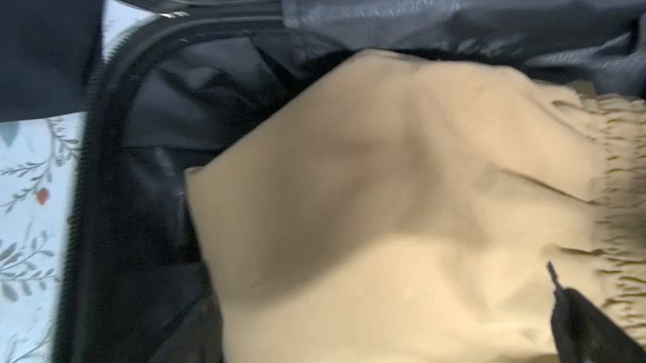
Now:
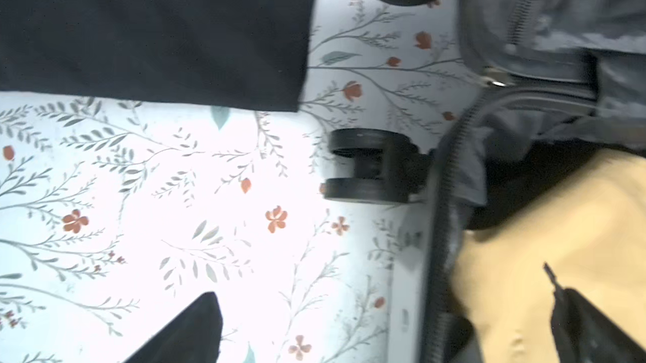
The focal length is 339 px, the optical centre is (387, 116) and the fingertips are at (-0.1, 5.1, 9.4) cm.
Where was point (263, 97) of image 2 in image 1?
[41, 101]
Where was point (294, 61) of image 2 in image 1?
[70, 59]
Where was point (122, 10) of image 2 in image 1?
out of view
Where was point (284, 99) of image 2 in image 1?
[65, 98]
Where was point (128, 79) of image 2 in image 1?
out of view
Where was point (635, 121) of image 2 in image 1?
[334, 24]
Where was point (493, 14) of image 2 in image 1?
out of view
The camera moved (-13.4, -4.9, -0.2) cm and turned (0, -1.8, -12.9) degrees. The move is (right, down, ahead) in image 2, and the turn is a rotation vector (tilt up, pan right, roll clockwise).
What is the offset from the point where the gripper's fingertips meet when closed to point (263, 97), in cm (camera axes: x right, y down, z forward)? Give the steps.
In image 1: (41, 101)
Lens distortion: small
With the camera's turn undone = (41, 101) rotated by (0, 1.8, 12.9) degrees = (74, 28)
Parallax in x = 74 − 263 = -189 px
Pixels from centre = 74 − 387 = -313 px
Depth = (focal length × move right − pixels from centre × move ahead) ÷ parallax = (339 × (-13.4) − (-313) × (-0.2)) ÷ (-189) = (-4542.6 − 62.6) ÷ (-189) = -4605.2 ÷ (-189) = 24.4 cm
Right of the camera = (x − centre x) × depth ÷ focal length = (263 − 387) × 24.4 ÷ 339 = -8.9 cm
Down from the camera = (y − centre y) × depth ÷ focal length = (97 − 116) × 24.4 ÷ 339 = -1.4 cm
Offset = (right, down, depth) − fingertips = (-8.9, -1.4, 24.4) − (-0.1, 5.1, 9.4) = (-8.8, -6.5, 15.0) cm
Between the fingers? no
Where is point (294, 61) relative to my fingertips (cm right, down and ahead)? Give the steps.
In image 1: (70, 59)
Lens distortion: small
With the camera's turn undone = (70, 59) rotated by (0, 1.8, 12.9) degrees = (109, -6)
Parallax in x = 109 − 294 = -185 px
Pixels from centre = 109 − 387 = -278 px
Depth = (focal length × move right − pixels from centre × move ahead) ÷ parallax = (339 × (-13.4) − (-278) × (-0.2)) ÷ (-185) = (-4542.6 − 55.6) ÷ (-185) = -4598.2 ÷ (-185) = 24.9 cm
Right of the camera ≈ -6.8 cm
Down from the camera ≈ -3.8 cm
Offset = (right, down, depth) − fingertips = (-6.8, -3.8, 24.9) − (-0.1, 5.1, 9.4) = (-6.7, -8.9, 15.5) cm
Between the fingers? no
